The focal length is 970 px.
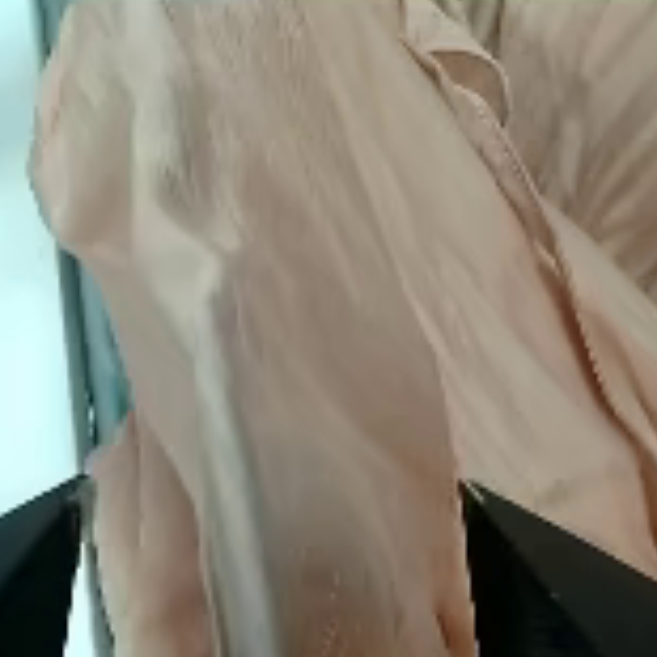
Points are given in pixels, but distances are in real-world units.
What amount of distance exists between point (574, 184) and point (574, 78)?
46 mm

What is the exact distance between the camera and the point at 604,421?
330mm

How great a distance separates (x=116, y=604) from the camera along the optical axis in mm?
381

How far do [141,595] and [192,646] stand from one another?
0.113 ft

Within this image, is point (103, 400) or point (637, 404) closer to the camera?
point (637, 404)

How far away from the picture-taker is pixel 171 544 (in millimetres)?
383

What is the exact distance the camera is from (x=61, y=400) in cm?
48.5

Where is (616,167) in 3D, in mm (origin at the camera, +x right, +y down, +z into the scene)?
(113, -63, 395)

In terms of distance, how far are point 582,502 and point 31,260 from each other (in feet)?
1.202

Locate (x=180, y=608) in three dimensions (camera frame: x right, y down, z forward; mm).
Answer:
(-57, 108, 365)

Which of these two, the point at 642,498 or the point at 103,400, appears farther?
the point at 103,400

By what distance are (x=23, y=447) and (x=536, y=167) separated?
0.275 m

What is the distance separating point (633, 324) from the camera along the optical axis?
13.39 inches

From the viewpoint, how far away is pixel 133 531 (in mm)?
399

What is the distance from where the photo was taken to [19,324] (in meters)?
0.531

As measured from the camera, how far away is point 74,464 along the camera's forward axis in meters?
0.454

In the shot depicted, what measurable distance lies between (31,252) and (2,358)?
77 mm

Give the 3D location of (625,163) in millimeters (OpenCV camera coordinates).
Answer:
(116, -64, 394)

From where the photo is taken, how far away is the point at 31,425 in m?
0.480

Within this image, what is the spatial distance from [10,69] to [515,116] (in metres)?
0.427
